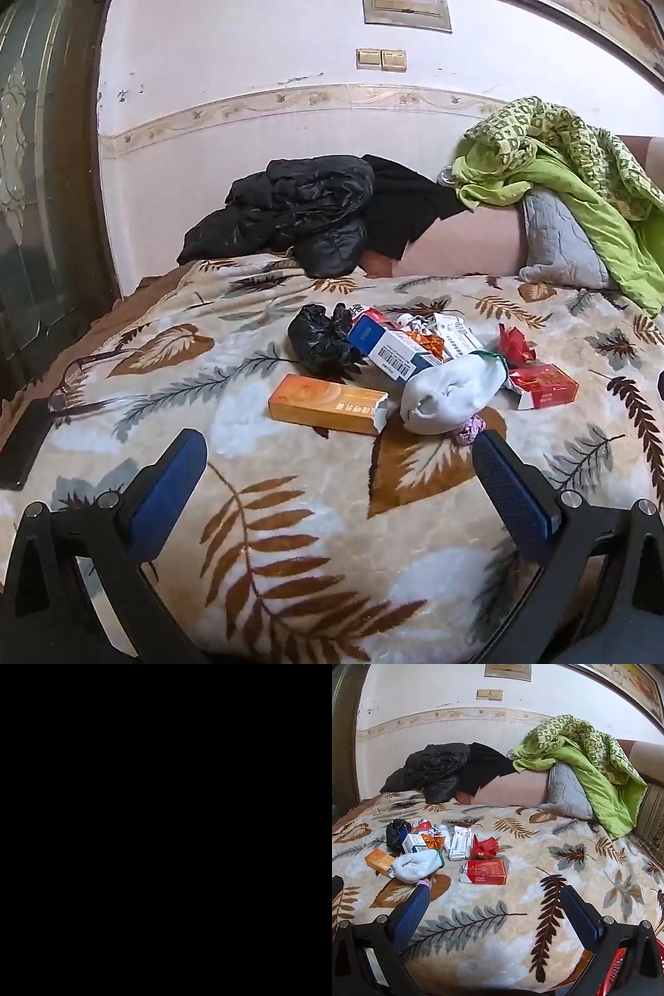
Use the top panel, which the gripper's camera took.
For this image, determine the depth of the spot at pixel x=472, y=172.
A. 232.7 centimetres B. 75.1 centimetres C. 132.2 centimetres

B. 75.1 centimetres

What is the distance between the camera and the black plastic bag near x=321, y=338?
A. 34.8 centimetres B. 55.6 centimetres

A. 34.8 centimetres

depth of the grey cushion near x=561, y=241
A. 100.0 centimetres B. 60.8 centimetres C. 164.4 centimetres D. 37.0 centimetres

B. 60.8 centimetres

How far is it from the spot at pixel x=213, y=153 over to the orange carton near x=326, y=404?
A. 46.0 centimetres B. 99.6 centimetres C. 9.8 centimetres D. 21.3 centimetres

B. 99.6 centimetres

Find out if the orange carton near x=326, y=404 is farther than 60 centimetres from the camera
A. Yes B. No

B. No

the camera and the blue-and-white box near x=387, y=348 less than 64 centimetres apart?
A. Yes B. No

A. Yes

